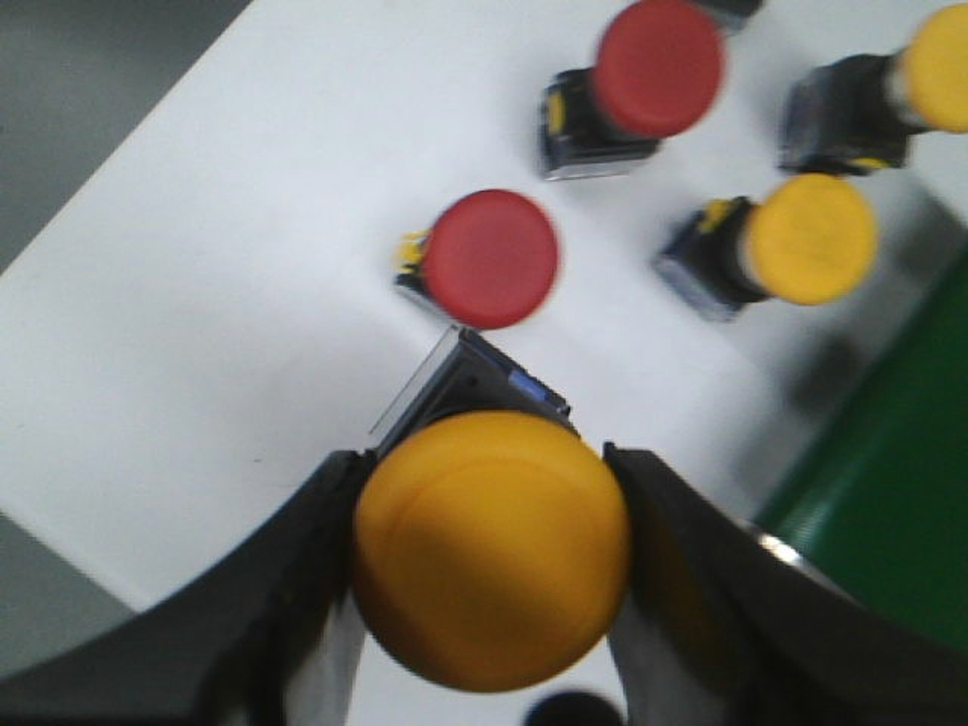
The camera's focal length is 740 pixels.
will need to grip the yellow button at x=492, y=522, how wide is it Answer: About 3.7 cm
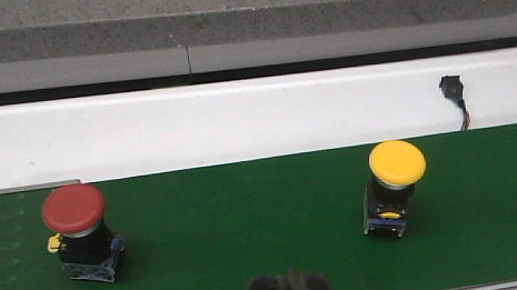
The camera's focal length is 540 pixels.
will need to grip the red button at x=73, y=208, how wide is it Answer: About 3.8 cm
